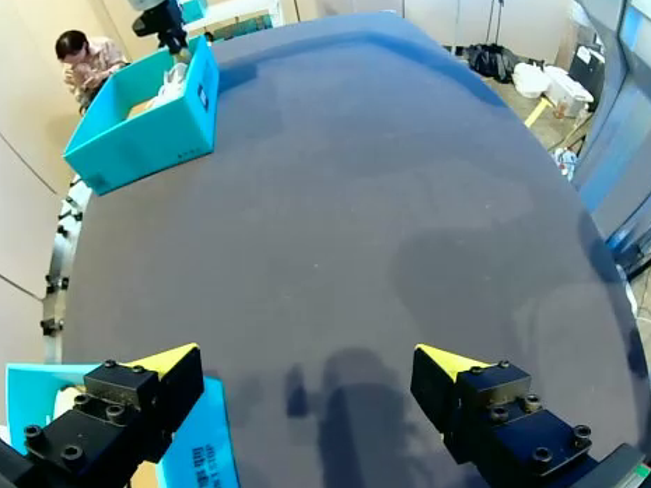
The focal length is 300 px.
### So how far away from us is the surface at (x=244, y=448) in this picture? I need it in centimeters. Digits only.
27.8

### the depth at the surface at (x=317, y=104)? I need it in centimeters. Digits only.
56.0

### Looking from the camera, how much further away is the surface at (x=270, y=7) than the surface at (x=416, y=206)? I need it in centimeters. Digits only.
90.1

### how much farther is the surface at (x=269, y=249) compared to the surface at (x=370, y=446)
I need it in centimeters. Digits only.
13.5

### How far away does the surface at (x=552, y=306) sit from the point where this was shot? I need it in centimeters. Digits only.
31.5

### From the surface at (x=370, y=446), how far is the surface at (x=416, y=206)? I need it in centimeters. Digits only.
32.5

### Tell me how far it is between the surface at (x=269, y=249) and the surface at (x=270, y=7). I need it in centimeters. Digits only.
169.1

